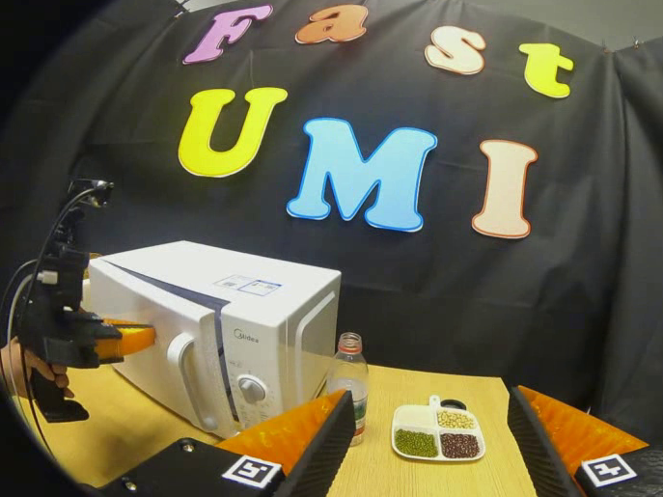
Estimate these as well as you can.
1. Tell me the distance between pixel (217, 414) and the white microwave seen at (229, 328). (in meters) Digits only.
0.155
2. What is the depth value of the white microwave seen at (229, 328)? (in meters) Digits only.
0.365
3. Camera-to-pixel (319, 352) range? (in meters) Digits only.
0.521
